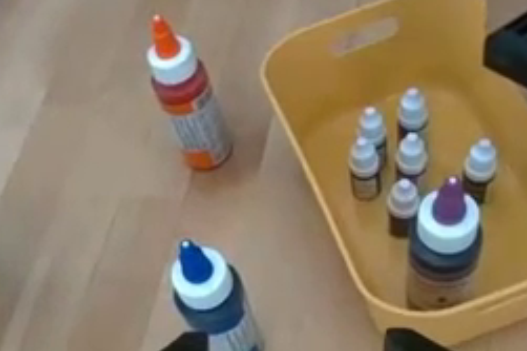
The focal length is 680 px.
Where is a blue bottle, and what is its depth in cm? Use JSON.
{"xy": [204, 278], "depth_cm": 31.6}
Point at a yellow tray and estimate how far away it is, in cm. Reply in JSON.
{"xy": [399, 45], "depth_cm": 42.5}
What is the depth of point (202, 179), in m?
0.472
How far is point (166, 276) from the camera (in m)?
0.435
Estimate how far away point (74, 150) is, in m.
0.507
